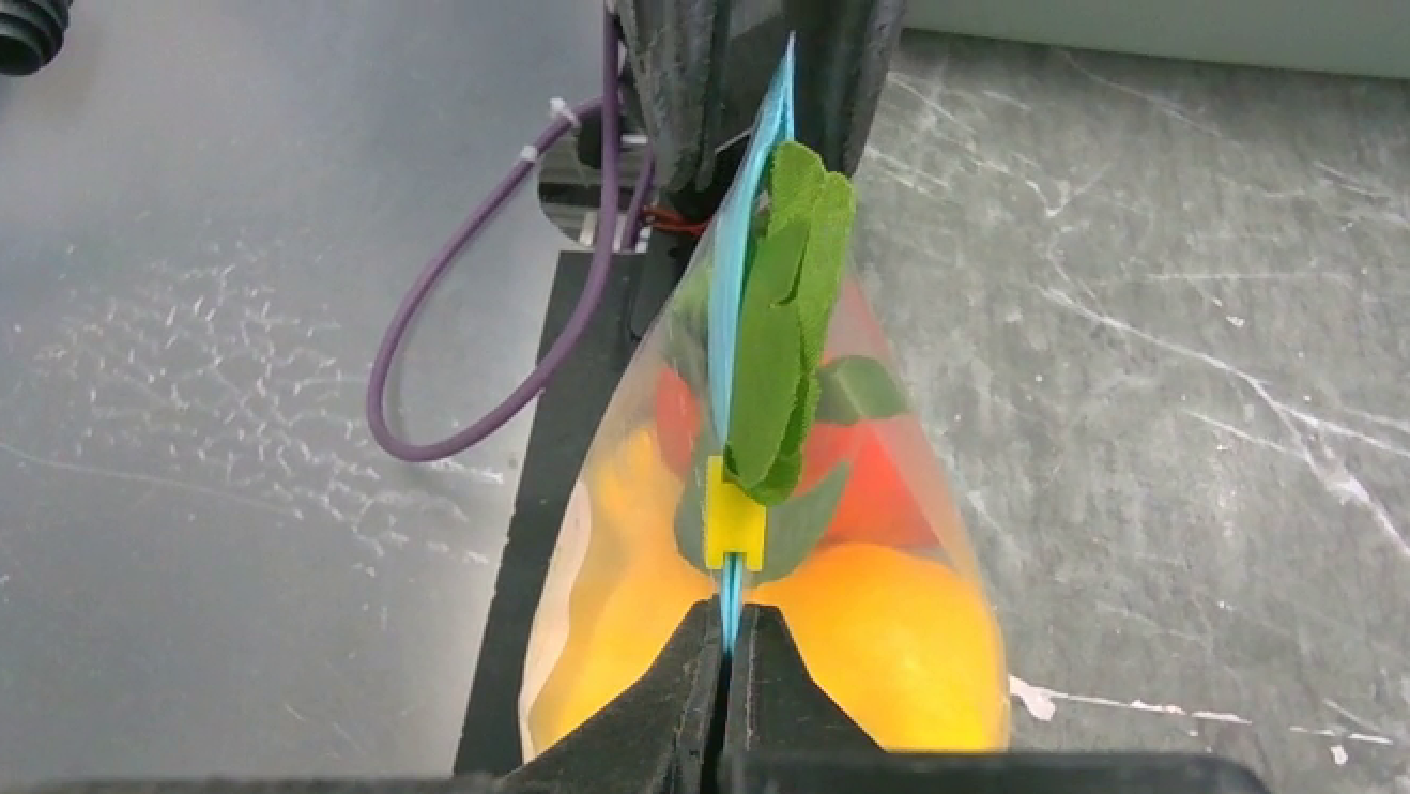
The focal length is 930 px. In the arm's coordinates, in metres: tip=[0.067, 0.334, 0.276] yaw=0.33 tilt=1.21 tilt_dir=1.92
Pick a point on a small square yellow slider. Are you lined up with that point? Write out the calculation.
Small square yellow slider: pixel (730, 512)
Spot straight below the gripper: (795, 756)
Error right in the picture ≈ 0.000 m
Error up in the picture ≈ 0.013 m
Picture right, in the arm's axes = (cos(yaw), sin(yaw)) = (cos(0.33), sin(0.33)) = (0.946, 0.324)
Picture up, in the arm's axes = (-sin(yaw), cos(yaw)) = (-0.324, 0.946)
Move = error right · picture right + error up · picture up = 0.000 · (0.946, 0.324) + 0.013 · (-0.324, 0.946) = (-0.004, 0.012) m
Target = tip + move = (0.067, 0.334) + (-0.004, 0.012) = (0.063, 0.346) m
Length of the move = √((-0.004)² + 0.012²) = 0.013 m
Lined up (within 0.02 m)? 0.013 < 0.02, so yes
